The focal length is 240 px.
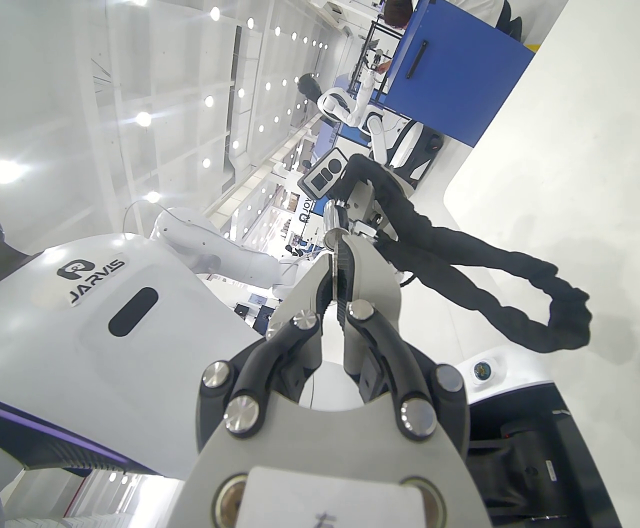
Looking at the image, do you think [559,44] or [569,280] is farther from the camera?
[559,44]

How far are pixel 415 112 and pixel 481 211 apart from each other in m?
0.887

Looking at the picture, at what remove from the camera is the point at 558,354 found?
26.3 centimetres

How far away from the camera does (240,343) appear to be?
1.263 feet

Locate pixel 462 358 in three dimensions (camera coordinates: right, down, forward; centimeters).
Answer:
(63.1, 48.4, 109.5)

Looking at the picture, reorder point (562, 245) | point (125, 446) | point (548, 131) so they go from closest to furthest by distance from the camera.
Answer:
point (125, 446), point (562, 245), point (548, 131)

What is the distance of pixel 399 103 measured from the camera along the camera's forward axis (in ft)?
3.687

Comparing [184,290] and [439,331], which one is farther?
[439,331]

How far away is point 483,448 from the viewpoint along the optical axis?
23.16 inches

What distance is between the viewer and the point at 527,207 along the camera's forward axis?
380mm

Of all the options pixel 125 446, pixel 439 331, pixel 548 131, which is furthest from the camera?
pixel 439 331

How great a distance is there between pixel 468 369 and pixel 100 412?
0.803 meters

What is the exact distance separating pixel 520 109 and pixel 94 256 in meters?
0.799

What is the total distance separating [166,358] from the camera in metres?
0.292

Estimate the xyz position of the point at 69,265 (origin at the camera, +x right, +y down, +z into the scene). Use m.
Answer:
(-0.313, 0.015, 0.268)

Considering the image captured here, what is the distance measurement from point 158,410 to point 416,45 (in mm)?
1397

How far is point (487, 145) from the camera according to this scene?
55.3 centimetres

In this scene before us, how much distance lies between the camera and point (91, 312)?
246mm

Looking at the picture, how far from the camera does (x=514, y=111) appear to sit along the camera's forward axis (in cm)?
50.2

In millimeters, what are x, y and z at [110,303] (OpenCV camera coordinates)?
(-254, 59, 266)

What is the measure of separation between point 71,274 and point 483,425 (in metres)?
0.926

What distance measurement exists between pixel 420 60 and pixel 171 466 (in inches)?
57.27

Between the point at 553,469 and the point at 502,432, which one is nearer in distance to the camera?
the point at 553,469
